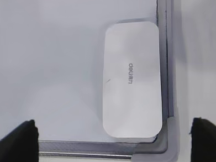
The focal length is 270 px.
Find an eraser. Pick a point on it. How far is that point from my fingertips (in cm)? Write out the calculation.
Where the fingertips would meet: pixel (113, 136), depth ~ 12.1 cm
Eraser: pixel (133, 79), depth ~ 31.6 cm
Ahead = object depth - fingertip depth = 31.6 - 12.1 = 19.5 cm
Right of the fingertips ~ 2.2 cm
Down from the fingertips ~ -2.6 cm
Total distance = sqrt(ahead**2 + right**2 + down**2) = sqrt(19.5**2 + 2.2**2 + (-2.6)**2) = 19.8 cm
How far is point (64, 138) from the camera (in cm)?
30.8
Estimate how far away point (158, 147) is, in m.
0.28
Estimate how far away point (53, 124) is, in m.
0.32
